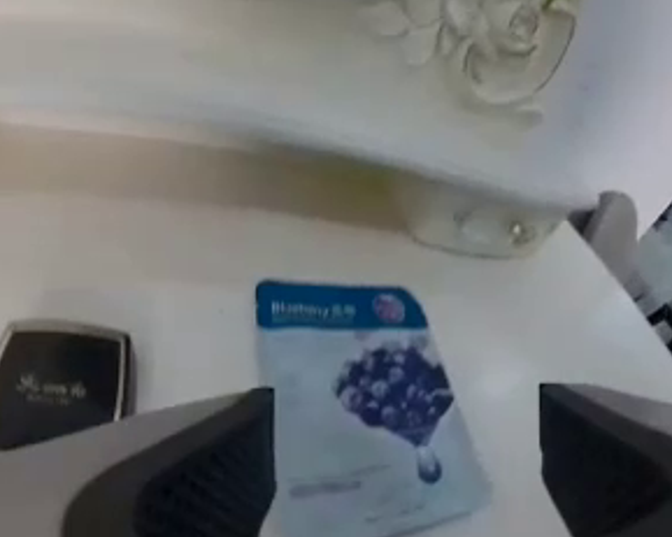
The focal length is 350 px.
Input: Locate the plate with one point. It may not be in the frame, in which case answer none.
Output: none
